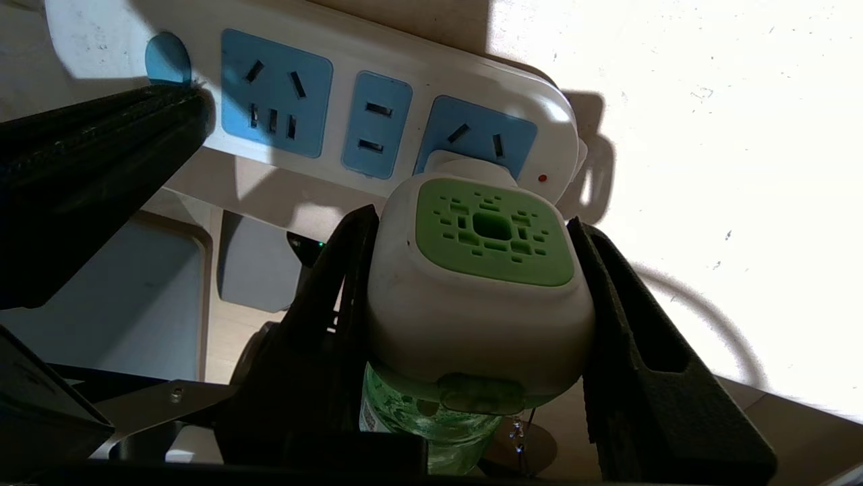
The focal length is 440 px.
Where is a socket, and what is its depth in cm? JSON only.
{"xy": [277, 78], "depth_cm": 13.9}
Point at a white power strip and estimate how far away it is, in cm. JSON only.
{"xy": [103, 29], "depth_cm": 14.6}
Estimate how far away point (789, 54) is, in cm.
14.7
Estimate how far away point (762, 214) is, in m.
0.185
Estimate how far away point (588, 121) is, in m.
0.166
